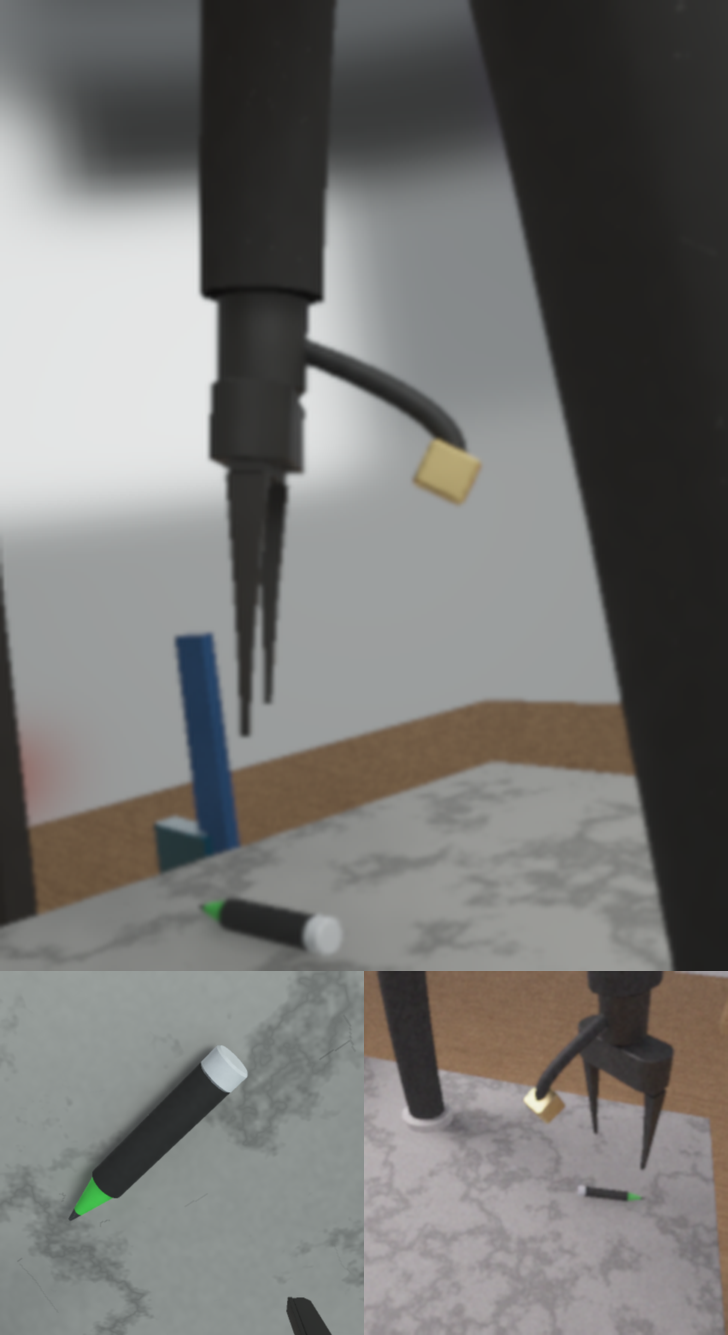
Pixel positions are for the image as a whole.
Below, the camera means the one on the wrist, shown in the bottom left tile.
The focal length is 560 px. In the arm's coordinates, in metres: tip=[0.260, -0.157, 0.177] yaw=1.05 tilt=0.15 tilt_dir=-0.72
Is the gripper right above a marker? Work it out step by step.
Marker: at (163, 1127)
Where the gripper would land: (137, 1113)
Offset right in the picture ≈ 0.011 m
Offset up in the picture ≈ 0.002 m
Picture right, in the arm's axes = (cos(yaw), sin(yaw)) = (cos(1.05), sin(1.05)) = (0.498, 0.867)
Picture up, in the arm's axes = (-sin(yaw), cos(yaw)) = (-0.867, 0.498)
Move = offset right × picture right + offset up × picture up = 0.011 × (0.498, 0.867) + 0.002 × (-0.867, 0.498) = (0.004, 0.011) m
Target = tip + move = (0.260, -0.157) + (0.004, 0.011) = (0.264, -0.146) m
Distance to move = √(0.004² + 0.011²) = 0.012 m
Lined up (within 0.02 m)? 0.012 < 0.02, so yes
